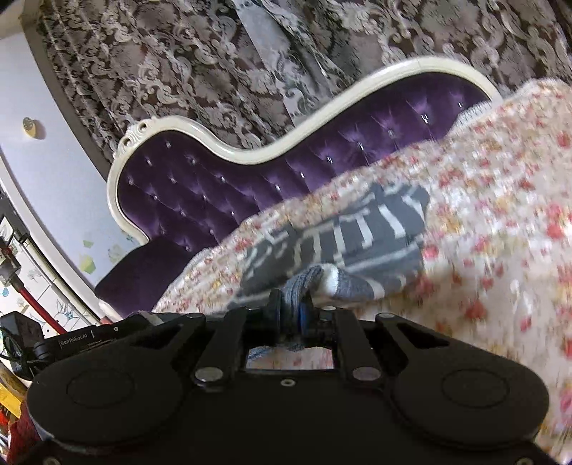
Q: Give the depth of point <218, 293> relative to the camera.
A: Estimated at 50.9 cm.
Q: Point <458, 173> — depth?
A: Roughly 36.3 cm.
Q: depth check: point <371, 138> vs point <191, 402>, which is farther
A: That's point <371, 138>.
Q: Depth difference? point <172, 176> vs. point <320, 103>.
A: Around 19.8 cm deeper.
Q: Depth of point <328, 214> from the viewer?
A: Roughly 53.5 cm.
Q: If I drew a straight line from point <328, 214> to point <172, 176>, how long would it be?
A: I get 57.7 cm.
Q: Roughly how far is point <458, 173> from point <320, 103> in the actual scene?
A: 40.7 cm
